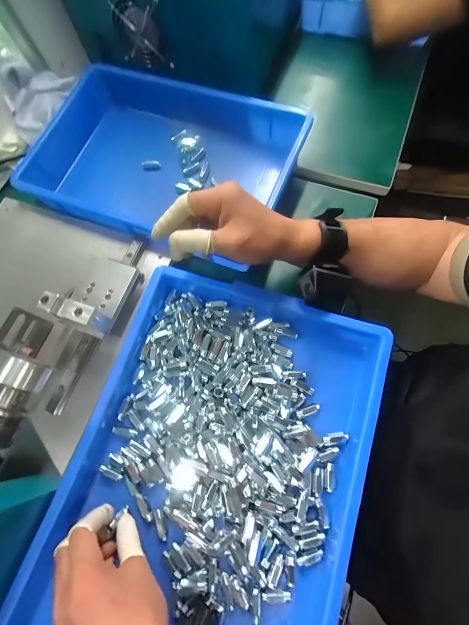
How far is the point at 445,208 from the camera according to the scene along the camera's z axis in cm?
81.6

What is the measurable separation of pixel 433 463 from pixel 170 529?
275 millimetres

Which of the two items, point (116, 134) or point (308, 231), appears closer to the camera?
point (308, 231)

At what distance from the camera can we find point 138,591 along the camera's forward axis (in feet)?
0.859

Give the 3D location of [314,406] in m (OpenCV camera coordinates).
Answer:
(0.091, 0.107, 0.351)

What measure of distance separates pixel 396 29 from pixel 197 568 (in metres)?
0.833

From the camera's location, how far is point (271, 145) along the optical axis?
0.475 m

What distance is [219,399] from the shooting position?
0.361 meters

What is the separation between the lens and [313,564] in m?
0.308

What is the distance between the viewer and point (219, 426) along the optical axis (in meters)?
0.343

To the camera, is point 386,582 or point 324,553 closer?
point 324,553

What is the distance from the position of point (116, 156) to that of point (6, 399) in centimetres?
45.7

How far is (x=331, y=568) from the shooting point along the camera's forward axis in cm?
30.2

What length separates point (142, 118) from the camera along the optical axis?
508 millimetres

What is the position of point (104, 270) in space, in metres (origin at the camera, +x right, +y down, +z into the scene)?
(-0.158, -0.051, 0.376)

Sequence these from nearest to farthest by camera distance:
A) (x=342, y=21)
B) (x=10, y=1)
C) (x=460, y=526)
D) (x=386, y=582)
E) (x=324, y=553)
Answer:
(x=460, y=526), (x=324, y=553), (x=386, y=582), (x=10, y=1), (x=342, y=21)

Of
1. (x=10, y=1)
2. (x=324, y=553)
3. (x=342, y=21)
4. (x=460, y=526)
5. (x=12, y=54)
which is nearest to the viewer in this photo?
(x=460, y=526)

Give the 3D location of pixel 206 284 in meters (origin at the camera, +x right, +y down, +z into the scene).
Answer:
(-0.034, -0.034, 0.376)

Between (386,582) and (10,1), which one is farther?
(10,1)

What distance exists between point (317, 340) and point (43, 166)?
46.5cm

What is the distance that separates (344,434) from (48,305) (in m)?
0.349

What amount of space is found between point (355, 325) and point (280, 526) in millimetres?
227

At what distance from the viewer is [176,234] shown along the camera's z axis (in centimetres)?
29.5
